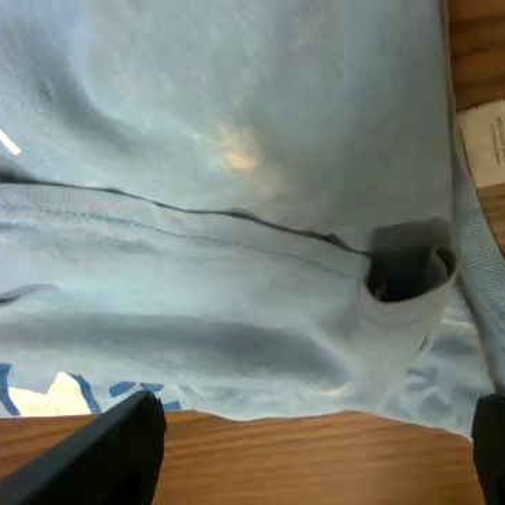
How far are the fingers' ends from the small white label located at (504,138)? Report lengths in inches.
Around 3.9 in to the small white label located at (504,138).
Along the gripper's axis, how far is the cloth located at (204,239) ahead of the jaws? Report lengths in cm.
7.2 cm or so.
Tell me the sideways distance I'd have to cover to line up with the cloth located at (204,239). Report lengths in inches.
Approximately 1.5 in to the left.
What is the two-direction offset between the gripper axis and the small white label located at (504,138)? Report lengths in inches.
Aligning the claw with the small white label located at (504,138) in the tool frame takes 2.2 in to the right and 1.8 in up.
